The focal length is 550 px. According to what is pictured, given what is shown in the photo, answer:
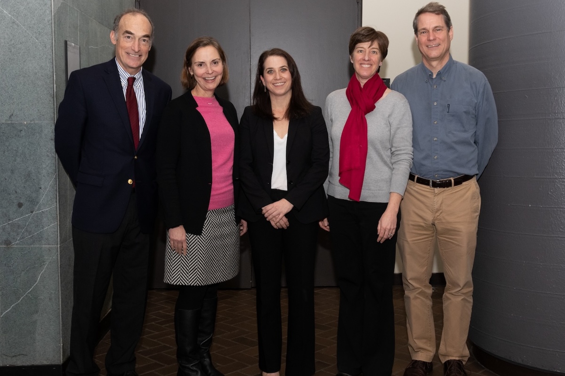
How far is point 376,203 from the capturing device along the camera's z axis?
3.23 meters

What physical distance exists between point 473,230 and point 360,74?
3.94 ft

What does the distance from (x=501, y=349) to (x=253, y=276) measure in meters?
2.87

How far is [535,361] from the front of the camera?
136 inches

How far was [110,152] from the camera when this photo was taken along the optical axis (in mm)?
3113

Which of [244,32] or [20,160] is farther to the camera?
[244,32]

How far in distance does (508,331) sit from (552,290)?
42 cm

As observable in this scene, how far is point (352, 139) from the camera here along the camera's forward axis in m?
3.18

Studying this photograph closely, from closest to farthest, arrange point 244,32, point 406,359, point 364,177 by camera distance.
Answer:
point 364,177, point 406,359, point 244,32

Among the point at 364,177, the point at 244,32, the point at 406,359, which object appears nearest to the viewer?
the point at 364,177

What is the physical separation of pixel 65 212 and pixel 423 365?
8.31ft

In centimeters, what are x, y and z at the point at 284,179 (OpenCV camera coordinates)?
(1, -5, 324)

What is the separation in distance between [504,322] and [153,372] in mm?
2337

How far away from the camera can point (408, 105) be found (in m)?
3.33

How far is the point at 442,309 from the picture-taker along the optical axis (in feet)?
16.3

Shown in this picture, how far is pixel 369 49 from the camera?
126 inches

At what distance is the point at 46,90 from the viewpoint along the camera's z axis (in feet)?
11.2

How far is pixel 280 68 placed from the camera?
321cm

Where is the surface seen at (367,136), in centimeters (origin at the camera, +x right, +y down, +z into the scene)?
(50, -30, 323)

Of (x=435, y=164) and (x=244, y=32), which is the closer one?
(x=435, y=164)

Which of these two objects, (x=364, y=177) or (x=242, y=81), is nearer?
(x=364, y=177)

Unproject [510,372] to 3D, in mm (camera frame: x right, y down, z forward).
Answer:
(1477, 1197, 3576)

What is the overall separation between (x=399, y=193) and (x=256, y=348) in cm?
174
